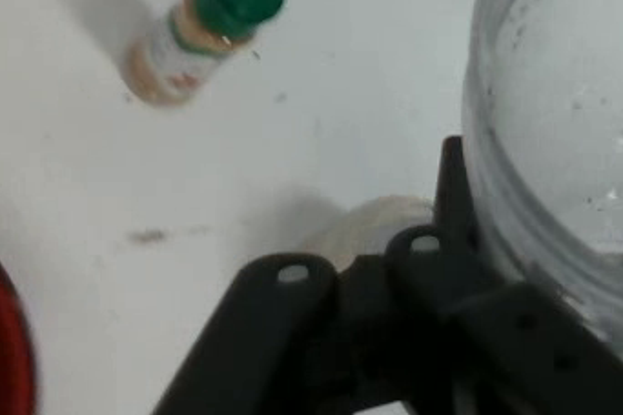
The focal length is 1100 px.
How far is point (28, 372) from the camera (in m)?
0.397
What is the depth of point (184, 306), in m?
0.509
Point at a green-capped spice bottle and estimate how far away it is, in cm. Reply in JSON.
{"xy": [224, 6], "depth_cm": 47.0}
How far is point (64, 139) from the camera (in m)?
0.507
